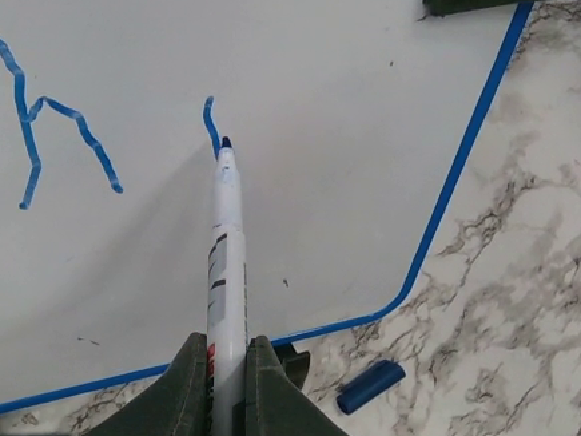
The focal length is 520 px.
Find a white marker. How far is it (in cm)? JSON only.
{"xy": [226, 310], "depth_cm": 12.7}
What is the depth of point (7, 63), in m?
0.127
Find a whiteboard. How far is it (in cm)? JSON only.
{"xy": [20, 257], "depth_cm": 16.5}
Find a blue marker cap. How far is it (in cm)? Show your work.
Pixel: (382, 375)
Edges: (339, 406), (398, 364)
Size in pixels = √((398 - 339)² + (406 - 364)²) = 72 px
Real size ≈ 4.2 cm
Distance from the camera = focal length · real size / size in pixels = 520 · 4.2 / 72 = 30.3 cm
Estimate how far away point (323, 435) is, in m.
0.080
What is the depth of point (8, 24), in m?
0.122
